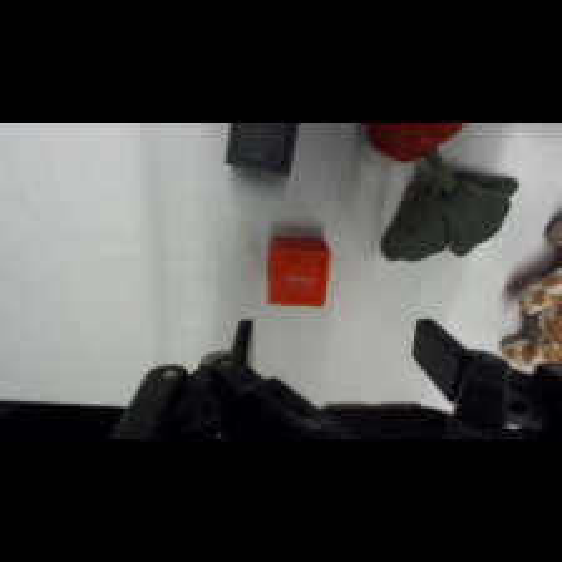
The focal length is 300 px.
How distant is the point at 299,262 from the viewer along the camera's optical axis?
0.278 m

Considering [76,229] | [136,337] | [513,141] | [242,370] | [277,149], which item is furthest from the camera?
[136,337]

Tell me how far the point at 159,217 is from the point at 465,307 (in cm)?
34.9

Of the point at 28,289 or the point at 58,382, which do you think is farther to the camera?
the point at 58,382

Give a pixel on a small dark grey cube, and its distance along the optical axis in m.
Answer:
[262,146], 0.249 m

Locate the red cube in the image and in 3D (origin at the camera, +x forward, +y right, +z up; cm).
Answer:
(299,269), at (28.1, 1.6, 1.4)

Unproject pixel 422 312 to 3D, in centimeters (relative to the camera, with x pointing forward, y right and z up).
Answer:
(34.5, 16.0, -3.1)

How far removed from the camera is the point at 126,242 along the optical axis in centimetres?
32.7

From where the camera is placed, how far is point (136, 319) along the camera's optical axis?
36.0 cm

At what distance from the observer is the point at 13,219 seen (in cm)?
32.1

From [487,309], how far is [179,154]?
0.369 metres

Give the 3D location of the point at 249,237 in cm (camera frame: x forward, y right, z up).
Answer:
(32.2, -3.4, 5.1)

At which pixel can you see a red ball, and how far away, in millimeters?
(412, 136), 230 millimeters

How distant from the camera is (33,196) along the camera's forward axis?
31.3cm

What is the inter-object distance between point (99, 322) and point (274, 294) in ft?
0.742

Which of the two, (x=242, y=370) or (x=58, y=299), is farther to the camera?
(x=58, y=299)

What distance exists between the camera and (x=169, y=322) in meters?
0.360

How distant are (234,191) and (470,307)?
288 millimetres

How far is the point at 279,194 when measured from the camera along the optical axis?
1.003ft

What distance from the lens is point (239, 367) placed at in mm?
103
